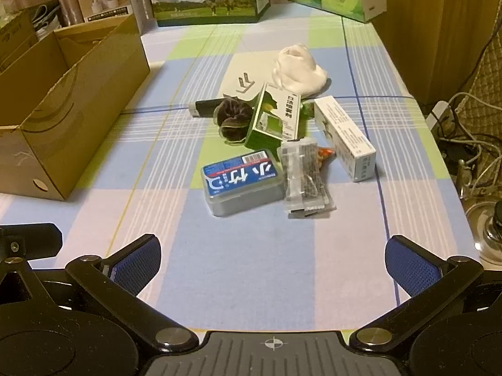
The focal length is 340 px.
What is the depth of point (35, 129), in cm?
34.1
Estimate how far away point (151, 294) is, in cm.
30.2
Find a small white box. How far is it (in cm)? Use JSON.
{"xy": [354, 149], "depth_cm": 37.3}
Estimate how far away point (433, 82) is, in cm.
100.4
